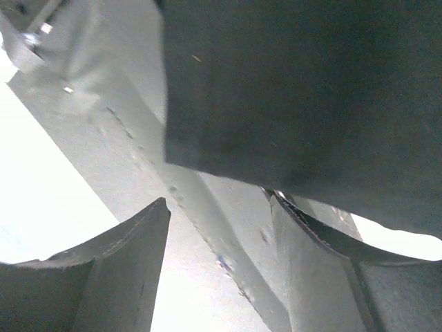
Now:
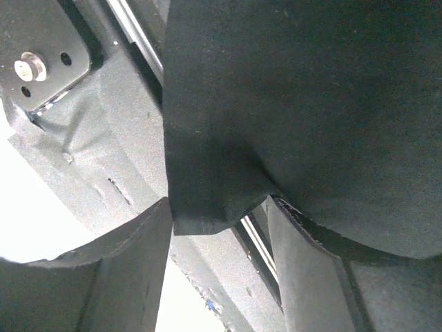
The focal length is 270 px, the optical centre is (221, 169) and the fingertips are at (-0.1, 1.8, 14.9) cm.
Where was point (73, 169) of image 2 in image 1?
[72, 101]
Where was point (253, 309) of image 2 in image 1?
[270, 261]
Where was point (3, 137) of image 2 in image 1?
[3, 81]
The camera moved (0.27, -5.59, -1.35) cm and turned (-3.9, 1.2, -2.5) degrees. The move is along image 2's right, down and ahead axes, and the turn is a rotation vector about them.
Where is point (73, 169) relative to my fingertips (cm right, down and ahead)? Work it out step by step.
Same point in image 1: (72, 101)
Lens distortion: small
Corrected for the turn = (72, 101) rotated by (3.9, -1.2, 2.5) degrees = (65, 73)
Parallax in y = 73 - 169 = -96 px
Pixels from centre = 73 - 169 = -96 px
Depth = (focal length * move down - pixels from centre * move ahead) / parallax = (270 * (-5.59) - (-96) * (-1.35)) / (-96) = (-1509.3 - 129.6) / (-96) = -1638.9 / (-96) = 17.1 cm
Right of the camera = (x - centre x) * depth / focal length = (73 - 221) * 17.1 / 270 = -9.4 cm
Down from the camera = (y - centre y) * depth / focal length = (169 - 169) * 17.1 / 270 = 0.0 cm
Offset = (right, down, depth) - fingertips = (-9.4, 0.0, 17.1) - (-0.1, 1.8, 14.9) = (-9.3, -1.8, 2.2) cm
If I closed now, would that point be between the fingertips? no
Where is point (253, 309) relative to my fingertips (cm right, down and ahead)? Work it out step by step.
Same point in image 1: (270, 261)
Lens distortion: small
Corrected for the turn = (270, 261) rotated by (3.9, -1.2, 2.5) degrees = (260, 243)
Parallax in y = 243 - 309 = -66 px
Pixels from centre = 243 - 169 = 74 px
Depth = (focal length * move down - pixels from centre * move ahead) / parallax = (270 * (-5.59) - 74 * (-1.35)) / (-66) = (-1509.3 - (-99.9)) / (-66) = -1409.4 / (-66) = 21.4 cm
Right of the camera = (x - centre x) * depth / focal length = (253 - 221) * 21.4 / 270 = 2.5 cm
Down from the camera = (y - centre y) * depth / focal length = (309 - 169) * 21.4 / 270 = 11.1 cm
Offset = (right, down, depth) - fingertips = (2.5, 11.1, 21.4) - (-0.1, 1.8, 14.9) = (2.6, 9.3, 6.5) cm
If I closed now, would that point be between the fingertips? no
